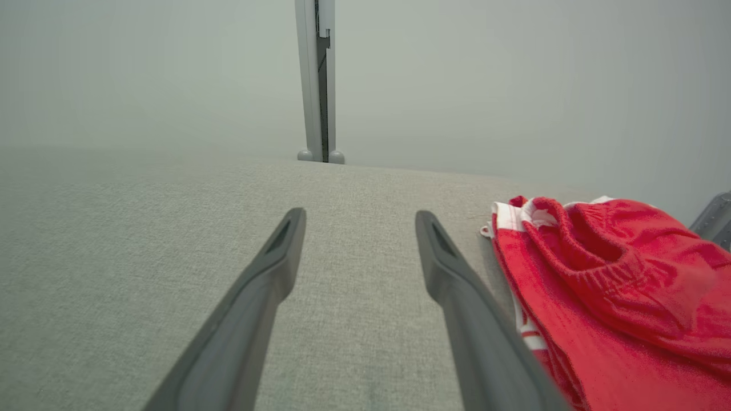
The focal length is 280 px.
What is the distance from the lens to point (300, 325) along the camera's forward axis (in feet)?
0.580

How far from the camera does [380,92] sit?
60.2cm

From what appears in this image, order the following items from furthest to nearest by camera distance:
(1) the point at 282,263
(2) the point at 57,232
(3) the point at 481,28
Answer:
(3) the point at 481,28 → (2) the point at 57,232 → (1) the point at 282,263

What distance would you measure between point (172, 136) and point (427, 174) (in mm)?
652

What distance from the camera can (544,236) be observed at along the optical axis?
0.214 meters

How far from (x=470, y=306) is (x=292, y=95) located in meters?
0.633

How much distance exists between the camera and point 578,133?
0.602 meters

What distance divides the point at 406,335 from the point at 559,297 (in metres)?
0.098

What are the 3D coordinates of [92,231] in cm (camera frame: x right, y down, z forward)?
(-23.8, 2.7, 23.9)

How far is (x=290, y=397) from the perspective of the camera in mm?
144

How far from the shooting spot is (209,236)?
0.788ft

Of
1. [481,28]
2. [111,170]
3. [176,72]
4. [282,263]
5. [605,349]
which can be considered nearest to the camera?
[282,263]

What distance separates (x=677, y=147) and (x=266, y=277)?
90.4 cm

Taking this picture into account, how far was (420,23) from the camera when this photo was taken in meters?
0.524

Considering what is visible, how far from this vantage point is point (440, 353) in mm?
167

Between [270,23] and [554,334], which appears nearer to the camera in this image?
[554,334]

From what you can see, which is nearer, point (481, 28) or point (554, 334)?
point (554, 334)

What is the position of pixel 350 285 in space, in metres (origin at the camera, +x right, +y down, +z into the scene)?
(-0.009, 0.062, 0.204)

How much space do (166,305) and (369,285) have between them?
137mm

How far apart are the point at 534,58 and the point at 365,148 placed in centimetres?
38.7

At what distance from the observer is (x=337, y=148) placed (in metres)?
0.690

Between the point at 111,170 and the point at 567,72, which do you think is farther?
the point at 567,72

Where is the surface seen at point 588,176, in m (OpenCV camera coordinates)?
(0.535, -0.059, 0.652)
